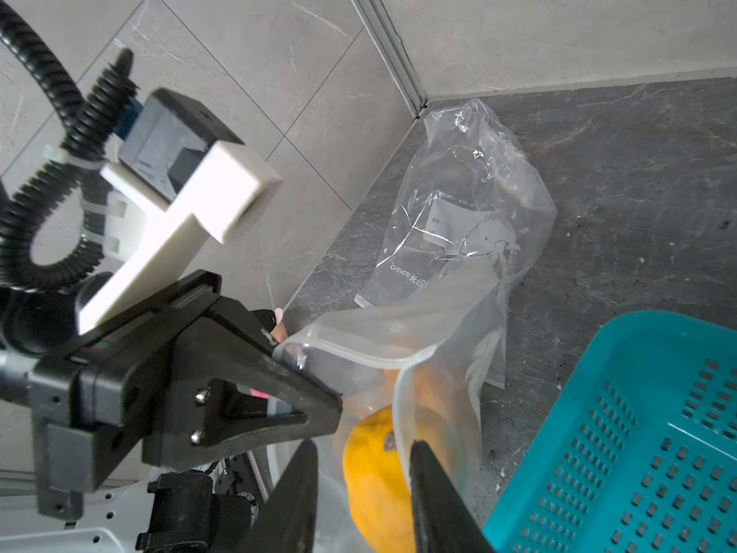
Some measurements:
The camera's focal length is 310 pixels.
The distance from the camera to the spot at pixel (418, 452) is 0.09 meters.
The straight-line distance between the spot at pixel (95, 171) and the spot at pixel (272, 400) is 0.12 meters.
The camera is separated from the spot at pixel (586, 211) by 0.36 meters.
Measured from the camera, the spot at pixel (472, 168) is 0.44 meters away.
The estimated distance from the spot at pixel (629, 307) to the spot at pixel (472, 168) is 0.24 meters.
